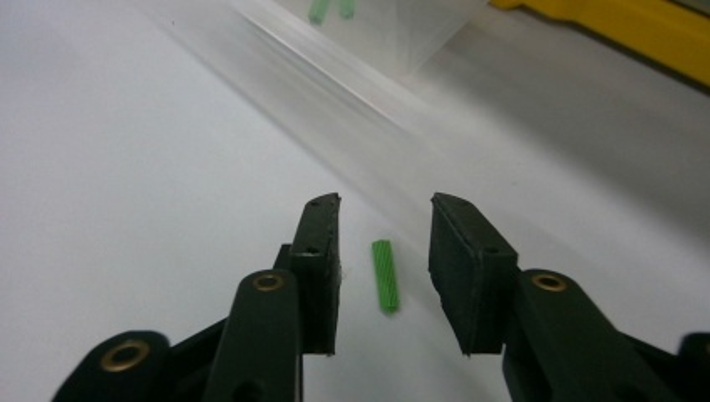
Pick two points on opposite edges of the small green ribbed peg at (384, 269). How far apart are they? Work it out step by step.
Actual size ≈ 2.7 cm
Opposite edges: (380, 239), (390, 314)
Size in pixels = √((390 − 380)² + (314 − 239)²) = 76 px
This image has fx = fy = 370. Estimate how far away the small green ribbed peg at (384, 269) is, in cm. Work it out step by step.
Distance = focal length × actual size / size in pixels = 370 × 2.7 / 76 = 13.1 cm
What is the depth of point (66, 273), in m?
0.144
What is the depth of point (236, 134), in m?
0.164
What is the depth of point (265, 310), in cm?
6.2
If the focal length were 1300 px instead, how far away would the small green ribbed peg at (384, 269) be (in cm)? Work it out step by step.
Distance = focal length × actual size / size in pixels = 1300 × 2.7 / 76 = 46.2 cm
